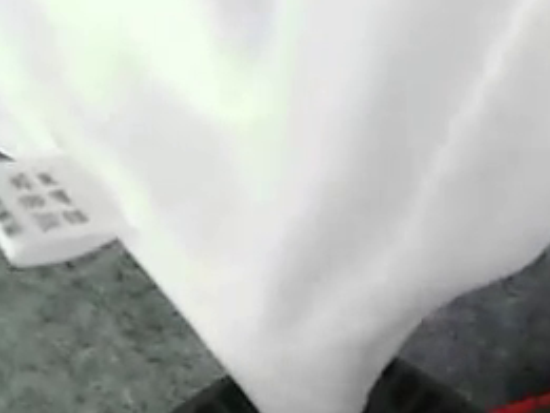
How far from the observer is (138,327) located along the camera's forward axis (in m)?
0.214

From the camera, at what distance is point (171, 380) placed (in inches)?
8.65

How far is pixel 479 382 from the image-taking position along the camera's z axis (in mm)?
204

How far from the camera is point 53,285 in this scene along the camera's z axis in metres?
0.213

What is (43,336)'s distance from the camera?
220mm

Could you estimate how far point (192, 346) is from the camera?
21.4cm

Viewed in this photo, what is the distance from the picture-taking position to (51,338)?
220mm

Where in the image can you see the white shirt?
(348, 26)

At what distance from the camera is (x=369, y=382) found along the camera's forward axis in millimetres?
128
